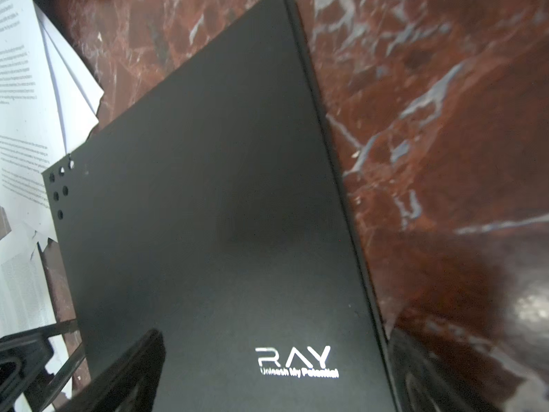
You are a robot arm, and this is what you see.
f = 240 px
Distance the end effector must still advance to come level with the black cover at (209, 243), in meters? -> about 0.048 metres
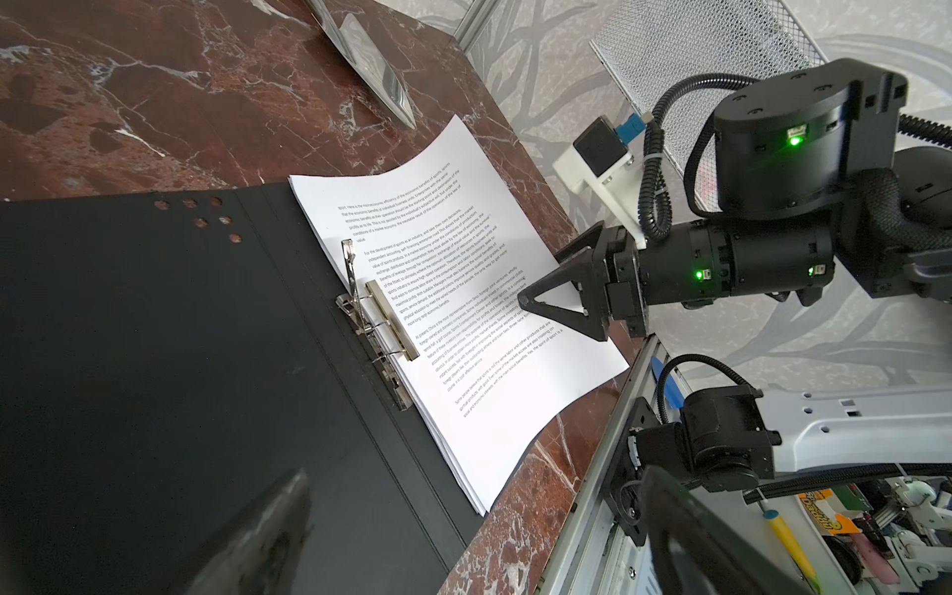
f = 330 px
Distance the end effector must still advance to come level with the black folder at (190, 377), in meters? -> about 0.091 metres
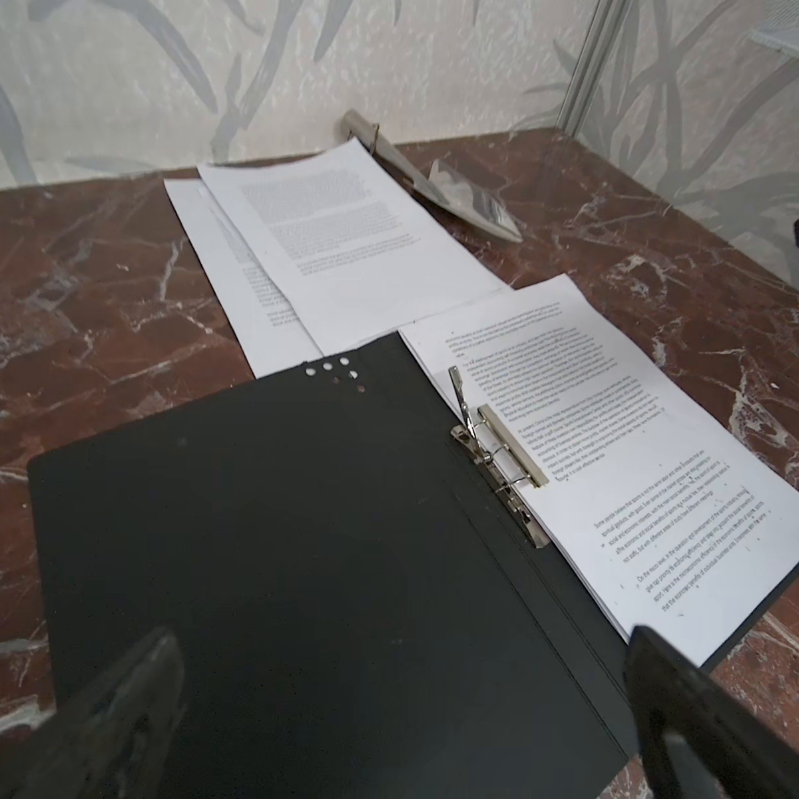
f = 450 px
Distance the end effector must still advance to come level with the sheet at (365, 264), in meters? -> about 0.405 metres
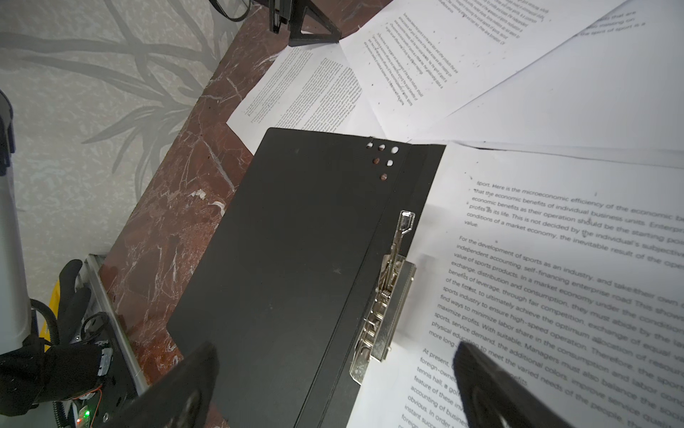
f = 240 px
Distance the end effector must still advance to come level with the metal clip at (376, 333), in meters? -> about 0.059 metres
